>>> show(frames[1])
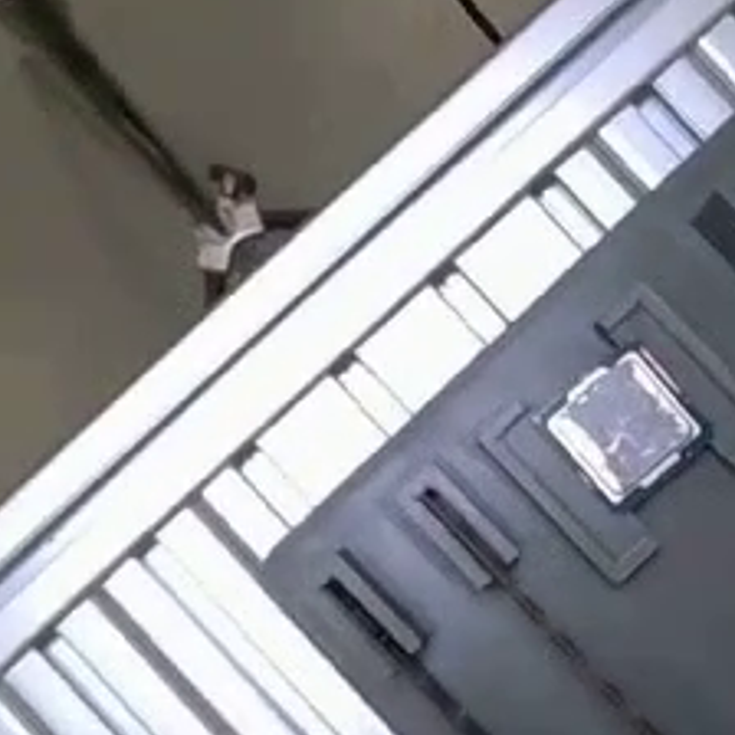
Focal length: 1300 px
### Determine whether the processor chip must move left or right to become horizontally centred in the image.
left

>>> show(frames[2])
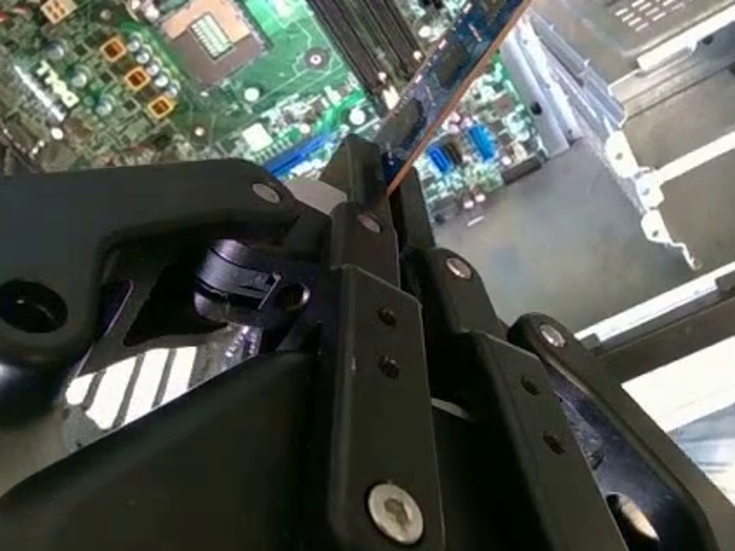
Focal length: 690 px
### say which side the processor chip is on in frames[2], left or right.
left

